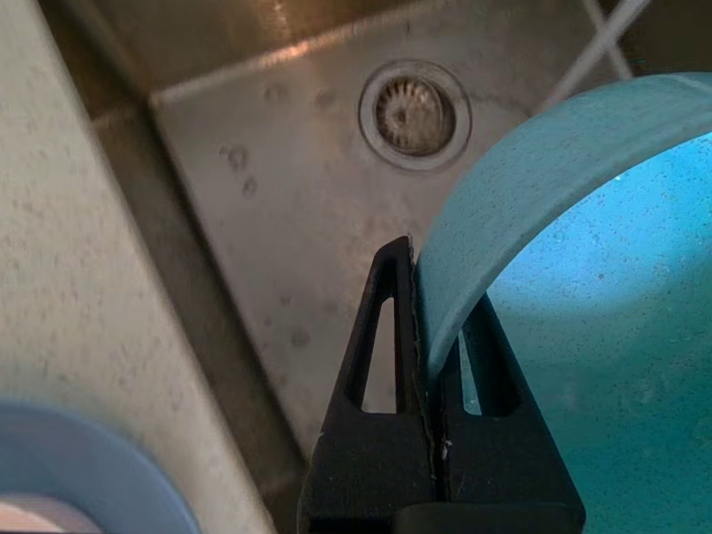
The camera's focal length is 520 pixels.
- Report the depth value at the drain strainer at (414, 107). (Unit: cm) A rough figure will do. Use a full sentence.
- From the lens, the drain strainer at (414, 107) is about 51 centimeters away.
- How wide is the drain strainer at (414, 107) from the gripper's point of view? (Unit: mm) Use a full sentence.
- The width of the drain strainer at (414, 107) is 113 millimeters.
